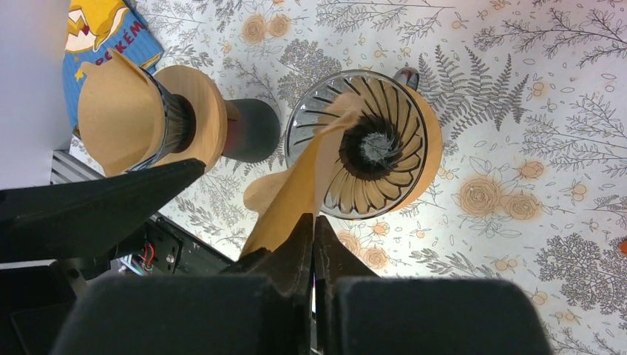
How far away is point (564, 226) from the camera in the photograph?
318 millimetres

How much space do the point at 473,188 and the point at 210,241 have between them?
0.392 meters

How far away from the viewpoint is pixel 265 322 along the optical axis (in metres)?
0.035

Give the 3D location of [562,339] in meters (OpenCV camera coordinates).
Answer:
(0.253, 0.164, 0.326)

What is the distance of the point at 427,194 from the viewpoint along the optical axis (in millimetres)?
370

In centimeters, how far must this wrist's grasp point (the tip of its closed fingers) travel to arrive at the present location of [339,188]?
13.0

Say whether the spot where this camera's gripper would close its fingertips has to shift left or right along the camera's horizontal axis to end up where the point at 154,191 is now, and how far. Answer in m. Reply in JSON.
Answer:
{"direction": "left", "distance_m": 0.077}

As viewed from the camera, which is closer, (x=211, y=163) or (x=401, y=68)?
(x=211, y=163)

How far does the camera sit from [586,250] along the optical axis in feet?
1.022

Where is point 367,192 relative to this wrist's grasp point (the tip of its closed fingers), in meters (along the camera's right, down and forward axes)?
(0.043, -0.009, 0.118)

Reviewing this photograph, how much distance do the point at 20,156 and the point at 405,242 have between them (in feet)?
2.478

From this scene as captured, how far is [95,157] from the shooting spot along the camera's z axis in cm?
27.7

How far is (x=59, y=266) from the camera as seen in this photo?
0.166 m

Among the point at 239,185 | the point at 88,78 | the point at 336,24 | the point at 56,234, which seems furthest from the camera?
the point at 239,185

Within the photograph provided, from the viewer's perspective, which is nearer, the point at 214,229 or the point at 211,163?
the point at 211,163

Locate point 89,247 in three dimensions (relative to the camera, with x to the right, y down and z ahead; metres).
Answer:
(-0.110, 0.032, 0.153)

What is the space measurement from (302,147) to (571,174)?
26.8cm

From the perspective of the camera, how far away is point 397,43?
37.0cm

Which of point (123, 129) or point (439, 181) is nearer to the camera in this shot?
point (123, 129)

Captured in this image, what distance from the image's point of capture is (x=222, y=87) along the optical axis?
480 millimetres

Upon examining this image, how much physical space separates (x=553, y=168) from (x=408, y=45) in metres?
0.200

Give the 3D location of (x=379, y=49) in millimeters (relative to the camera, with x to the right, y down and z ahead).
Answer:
(75, -157, 379)

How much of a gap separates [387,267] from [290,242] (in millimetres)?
321

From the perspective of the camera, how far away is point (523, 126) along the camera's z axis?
1.068 feet

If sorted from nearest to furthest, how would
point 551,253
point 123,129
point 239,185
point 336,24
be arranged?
point 123,129 → point 551,253 → point 336,24 → point 239,185

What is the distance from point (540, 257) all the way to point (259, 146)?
344 mm

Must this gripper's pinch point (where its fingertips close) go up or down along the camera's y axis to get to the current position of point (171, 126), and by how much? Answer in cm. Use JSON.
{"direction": "up", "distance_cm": 6.7}
